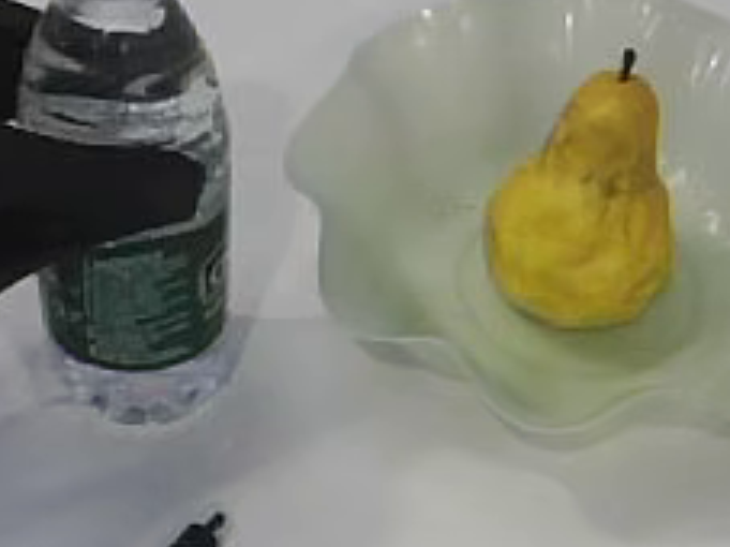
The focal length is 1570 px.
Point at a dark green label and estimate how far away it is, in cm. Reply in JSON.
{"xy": [136, 304], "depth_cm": 48.9}
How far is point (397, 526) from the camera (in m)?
0.520
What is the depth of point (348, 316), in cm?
51.9
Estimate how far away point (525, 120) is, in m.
0.616
